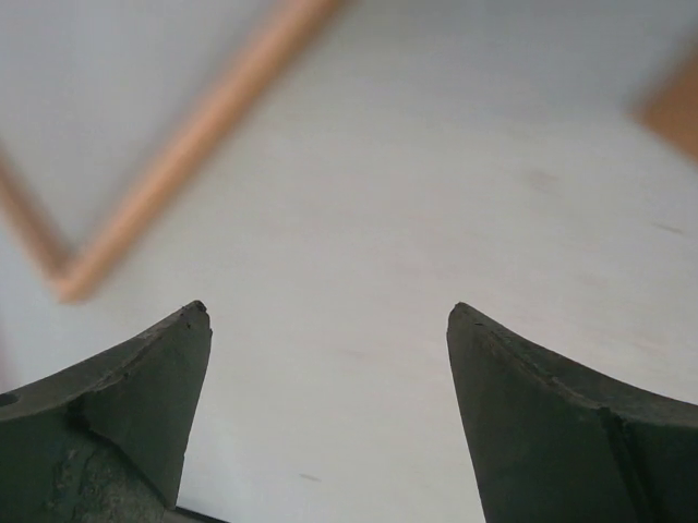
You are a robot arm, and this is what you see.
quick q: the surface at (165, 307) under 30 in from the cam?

yes

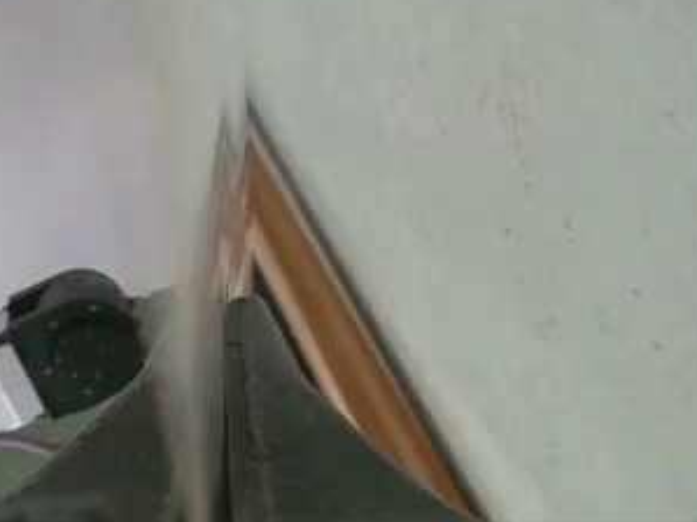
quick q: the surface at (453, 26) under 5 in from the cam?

no

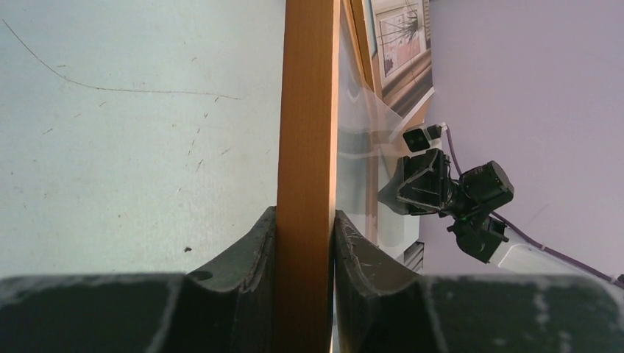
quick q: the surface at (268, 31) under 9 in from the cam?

no

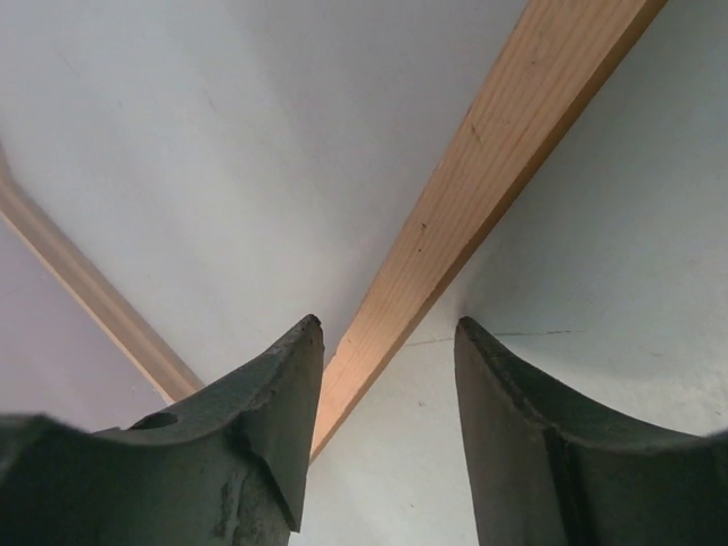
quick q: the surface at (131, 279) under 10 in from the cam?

no

